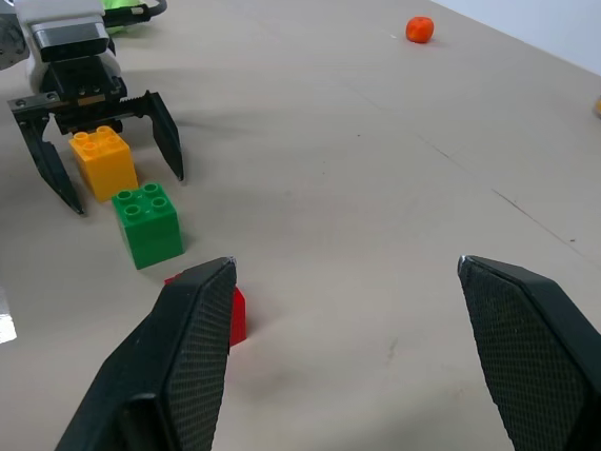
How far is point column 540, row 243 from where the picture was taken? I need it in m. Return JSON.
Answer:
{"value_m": 0.299}
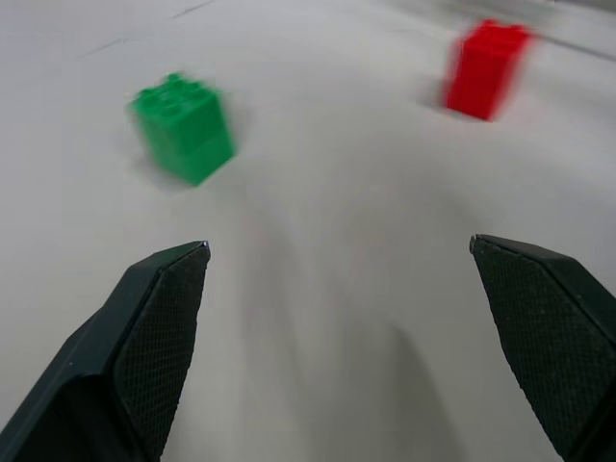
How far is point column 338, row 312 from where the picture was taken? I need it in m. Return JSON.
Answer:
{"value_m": 0.139}
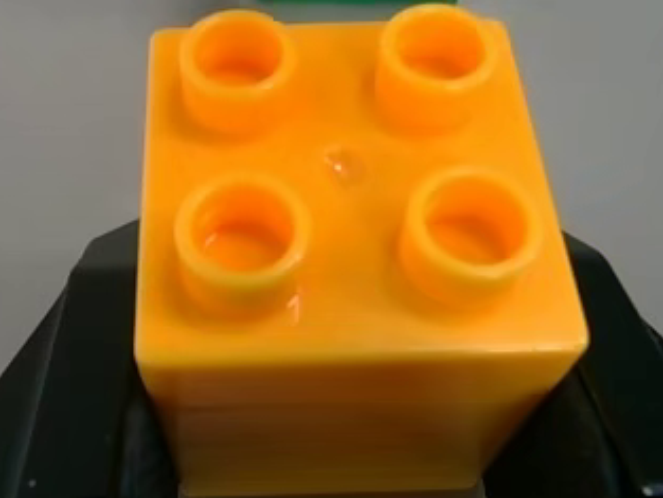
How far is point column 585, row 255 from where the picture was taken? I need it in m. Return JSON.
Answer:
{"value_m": 0.086}
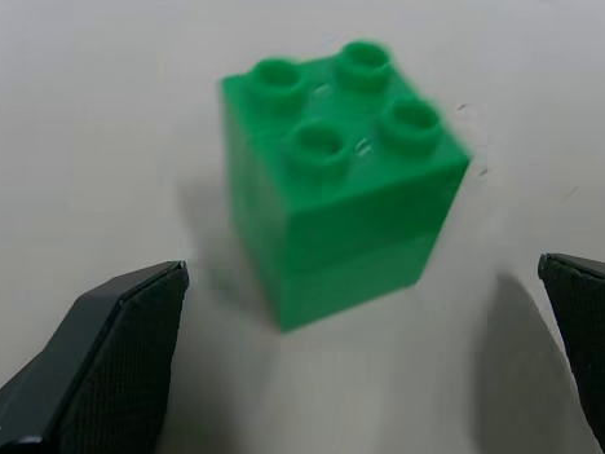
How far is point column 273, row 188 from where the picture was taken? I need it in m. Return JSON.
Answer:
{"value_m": 0.078}
